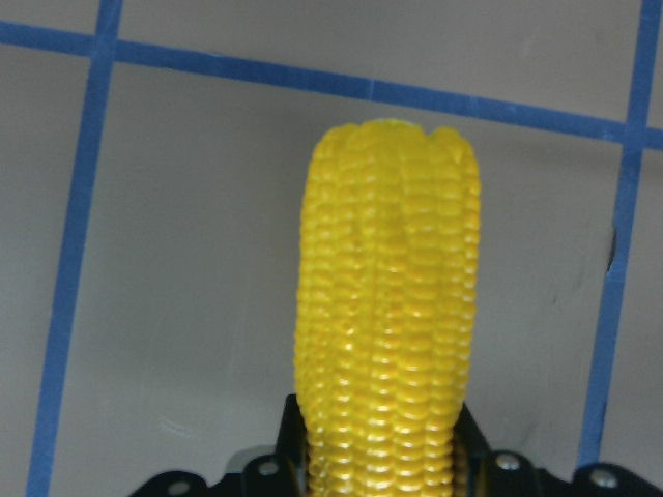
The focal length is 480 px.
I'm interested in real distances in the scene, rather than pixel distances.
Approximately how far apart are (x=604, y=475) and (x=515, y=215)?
12.9cm

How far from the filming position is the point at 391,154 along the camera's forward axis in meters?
0.122

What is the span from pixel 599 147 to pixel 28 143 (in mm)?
250

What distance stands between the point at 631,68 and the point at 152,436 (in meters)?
0.268

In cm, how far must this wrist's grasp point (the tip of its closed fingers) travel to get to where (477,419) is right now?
7.4

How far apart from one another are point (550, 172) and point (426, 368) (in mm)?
136

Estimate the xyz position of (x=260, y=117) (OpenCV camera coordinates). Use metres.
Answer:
(-0.033, -0.057, 0.208)

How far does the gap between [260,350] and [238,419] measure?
3.1 centimetres

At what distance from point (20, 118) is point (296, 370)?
167 millimetres

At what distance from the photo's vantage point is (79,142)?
8.05 inches

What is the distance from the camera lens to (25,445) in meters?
0.203

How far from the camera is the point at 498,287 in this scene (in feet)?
0.698

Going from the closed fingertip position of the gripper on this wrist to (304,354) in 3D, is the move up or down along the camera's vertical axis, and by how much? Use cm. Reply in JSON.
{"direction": "up", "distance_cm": 2.9}

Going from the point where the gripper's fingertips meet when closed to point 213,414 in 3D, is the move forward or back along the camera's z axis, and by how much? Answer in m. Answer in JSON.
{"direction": "forward", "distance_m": 0.046}

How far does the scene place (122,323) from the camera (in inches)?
8.06

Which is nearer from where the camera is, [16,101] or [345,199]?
[345,199]

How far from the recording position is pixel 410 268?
0.119 m

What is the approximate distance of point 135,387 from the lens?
0.672 ft

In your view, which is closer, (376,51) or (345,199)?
(345,199)

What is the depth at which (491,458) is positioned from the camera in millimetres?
113

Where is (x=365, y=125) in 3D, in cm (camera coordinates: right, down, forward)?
(0.8, -3.3, 12.8)

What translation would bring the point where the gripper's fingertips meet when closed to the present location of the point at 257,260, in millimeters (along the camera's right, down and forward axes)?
(-46, -53, 47)

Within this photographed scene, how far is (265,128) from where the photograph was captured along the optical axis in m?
0.208

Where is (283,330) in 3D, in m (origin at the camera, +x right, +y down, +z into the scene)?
(-0.023, 0.036, 0.208)
